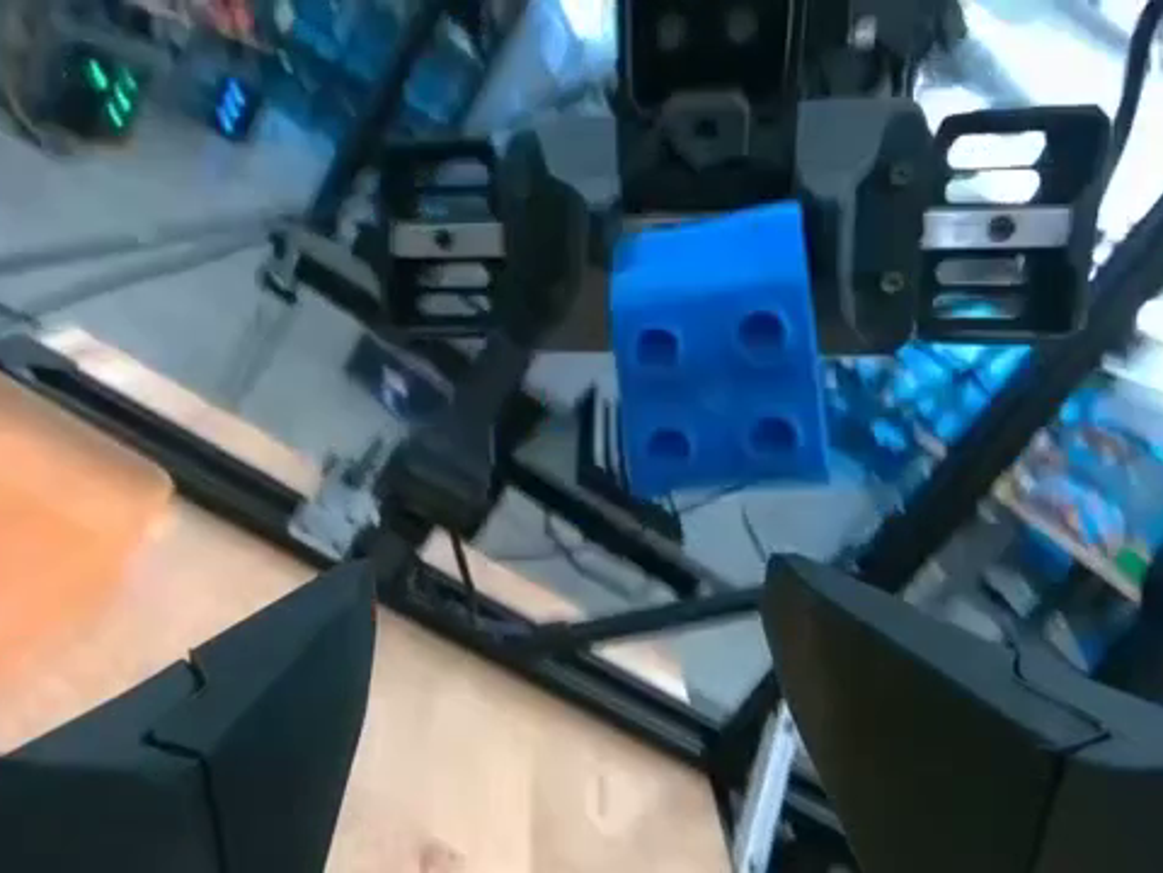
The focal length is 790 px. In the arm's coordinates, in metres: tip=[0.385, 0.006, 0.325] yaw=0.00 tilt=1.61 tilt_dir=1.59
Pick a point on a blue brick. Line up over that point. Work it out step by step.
Blue brick: at (718, 340)
Going straight down, the gripper lands: below the picture
Error right in the picture ≈ 0.006 m
Error up in the picture ≈ 0.022 m
Picture right, in the arm's axes = (cos(yaw), sin(yaw)) = (cos(0.00), sin(0.00)) = (1.000, 0.000)
Picture up, in the arm's axes = (-sin(yaw), cos(yaw)) = (0.000, 1.000)
Move = error right * picture right + error up * picture up = 0.006 * (1.000, 0.000) + 0.022 * (0.000, 1.000) = (0.006, 0.022) m
New position = tip + move = (0.385, 0.006) + (0.006, 0.022) = (0.391, 0.028) m
Length of the move = sqrt(0.006^2 + 0.022^2) = 0.023 m
Lined up before the move (within 0.02 m)? 0.023 >= 0.02, so no
